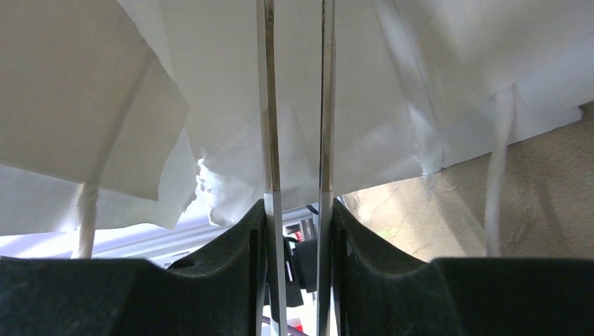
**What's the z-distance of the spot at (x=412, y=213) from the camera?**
Roughly 17.6 centimetres.

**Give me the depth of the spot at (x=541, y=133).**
Roughly 7.9 centimetres.

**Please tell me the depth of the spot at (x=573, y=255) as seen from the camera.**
Roughly 7.9 centimetres.

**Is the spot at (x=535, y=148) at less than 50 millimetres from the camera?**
No.

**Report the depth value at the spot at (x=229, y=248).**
Roughly 8.6 centimetres.

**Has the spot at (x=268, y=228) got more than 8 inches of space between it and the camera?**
No.

